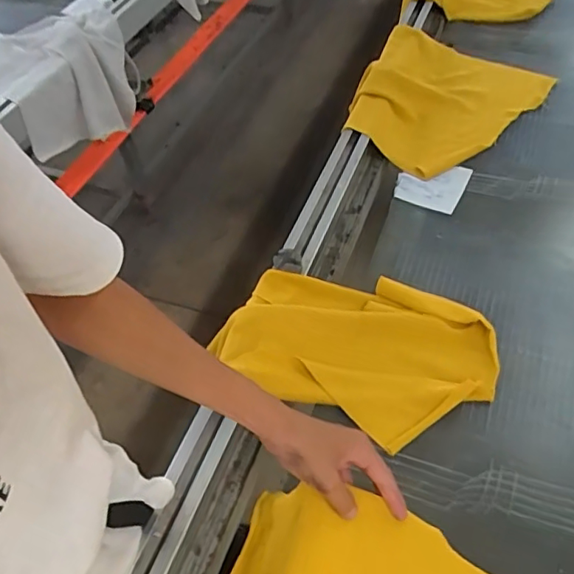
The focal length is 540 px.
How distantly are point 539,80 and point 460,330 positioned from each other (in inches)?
23.47

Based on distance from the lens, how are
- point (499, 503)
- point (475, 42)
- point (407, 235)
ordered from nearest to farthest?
point (499, 503) < point (407, 235) < point (475, 42)

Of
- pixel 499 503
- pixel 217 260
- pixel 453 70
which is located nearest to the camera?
pixel 499 503

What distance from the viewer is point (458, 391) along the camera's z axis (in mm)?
616

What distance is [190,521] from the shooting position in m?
0.59

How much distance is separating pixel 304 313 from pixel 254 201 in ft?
4.25

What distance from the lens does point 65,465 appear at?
0.42m

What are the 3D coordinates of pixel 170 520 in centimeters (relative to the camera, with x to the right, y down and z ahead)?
(-12.5, 25.0, 58.2)

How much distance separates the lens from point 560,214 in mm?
829

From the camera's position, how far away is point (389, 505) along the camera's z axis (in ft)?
1.72

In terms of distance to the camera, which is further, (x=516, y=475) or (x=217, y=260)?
(x=217, y=260)

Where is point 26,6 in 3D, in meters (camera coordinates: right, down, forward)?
(-0.639, -0.690, 1.335)

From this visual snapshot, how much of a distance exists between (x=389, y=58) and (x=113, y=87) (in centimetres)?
64.9

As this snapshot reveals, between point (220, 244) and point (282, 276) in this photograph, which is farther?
point (220, 244)

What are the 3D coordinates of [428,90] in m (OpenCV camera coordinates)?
(0.260, -0.362, 0.999)

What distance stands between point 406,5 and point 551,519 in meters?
1.10

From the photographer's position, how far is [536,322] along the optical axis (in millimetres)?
711

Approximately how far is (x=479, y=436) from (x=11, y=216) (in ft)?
1.73

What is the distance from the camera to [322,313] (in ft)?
2.26

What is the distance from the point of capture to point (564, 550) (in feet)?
1.75

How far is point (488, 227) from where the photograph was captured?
0.80 meters

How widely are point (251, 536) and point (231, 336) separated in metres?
0.23

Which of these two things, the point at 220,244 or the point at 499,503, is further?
the point at 220,244
